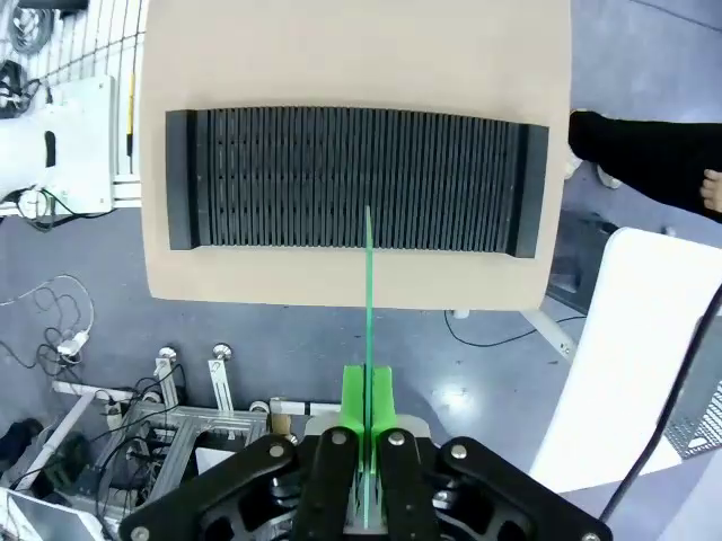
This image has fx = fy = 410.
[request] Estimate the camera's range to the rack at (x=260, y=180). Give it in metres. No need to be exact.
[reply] Roughly 0.48 m
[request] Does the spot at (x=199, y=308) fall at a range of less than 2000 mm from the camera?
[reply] Yes
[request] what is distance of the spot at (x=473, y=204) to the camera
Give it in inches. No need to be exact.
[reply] Roughly 20 in
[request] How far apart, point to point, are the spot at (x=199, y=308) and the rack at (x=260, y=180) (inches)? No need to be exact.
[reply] Roughly 47 in
